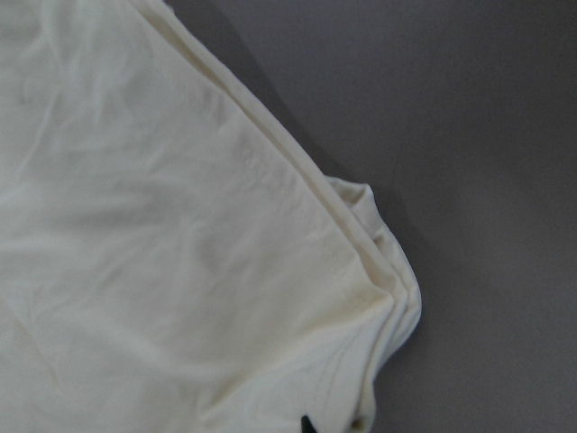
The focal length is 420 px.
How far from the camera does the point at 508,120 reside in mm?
205

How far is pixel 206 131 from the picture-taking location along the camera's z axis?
234 millimetres

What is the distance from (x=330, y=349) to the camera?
0.732ft

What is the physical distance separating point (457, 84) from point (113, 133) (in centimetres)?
19.2

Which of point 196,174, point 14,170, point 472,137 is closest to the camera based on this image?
point 472,137

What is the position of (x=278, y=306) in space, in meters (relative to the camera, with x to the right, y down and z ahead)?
(-0.007, 0.052, 0.238)

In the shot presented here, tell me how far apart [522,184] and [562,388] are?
0.111 m

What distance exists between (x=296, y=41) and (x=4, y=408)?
0.313 m

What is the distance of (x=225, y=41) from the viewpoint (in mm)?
229

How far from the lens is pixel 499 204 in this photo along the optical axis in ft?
0.691

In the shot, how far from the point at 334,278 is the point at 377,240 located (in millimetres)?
31

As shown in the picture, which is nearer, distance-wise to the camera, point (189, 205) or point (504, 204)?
point (504, 204)

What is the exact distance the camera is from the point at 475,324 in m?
0.223

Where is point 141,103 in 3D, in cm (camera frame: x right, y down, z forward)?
(-8.5, -6.4, 23.9)

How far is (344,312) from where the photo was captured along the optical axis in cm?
22.2

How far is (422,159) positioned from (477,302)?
8.1 centimetres

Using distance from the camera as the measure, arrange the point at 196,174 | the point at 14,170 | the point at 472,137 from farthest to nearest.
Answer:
the point at 14,170, the point at 196,174, the point at 472,137

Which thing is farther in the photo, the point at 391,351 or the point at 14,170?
the point at 14,170

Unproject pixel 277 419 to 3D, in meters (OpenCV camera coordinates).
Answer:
(-0.007, 0.116, 0.236)

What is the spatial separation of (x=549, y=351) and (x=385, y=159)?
132 millimetres

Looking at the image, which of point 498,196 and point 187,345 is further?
point 187,345

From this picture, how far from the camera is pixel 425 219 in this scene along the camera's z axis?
8.66 inches

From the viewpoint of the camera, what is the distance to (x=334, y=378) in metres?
0.223
